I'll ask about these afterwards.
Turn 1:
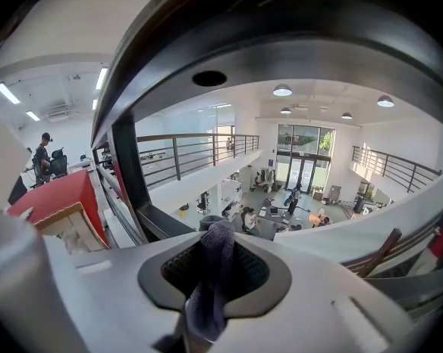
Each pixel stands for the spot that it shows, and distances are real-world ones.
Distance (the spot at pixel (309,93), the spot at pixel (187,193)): 6.30 m
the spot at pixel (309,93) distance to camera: 3.74 m
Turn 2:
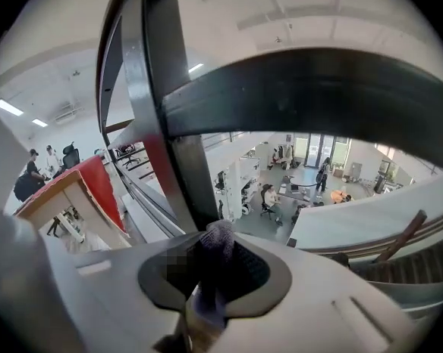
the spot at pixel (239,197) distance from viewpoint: 3.57 m
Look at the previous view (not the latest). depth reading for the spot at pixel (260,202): 5.90 m
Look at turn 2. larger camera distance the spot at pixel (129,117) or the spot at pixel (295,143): the spot at pixel (295,143)
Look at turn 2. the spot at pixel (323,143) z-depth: 5.05 m
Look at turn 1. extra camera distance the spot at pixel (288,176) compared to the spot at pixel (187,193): 4.52 m
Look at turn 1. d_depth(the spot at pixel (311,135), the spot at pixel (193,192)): 3.08 m
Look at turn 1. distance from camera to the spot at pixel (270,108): 5.56 m
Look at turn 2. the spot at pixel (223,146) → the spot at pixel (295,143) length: 5.56 m
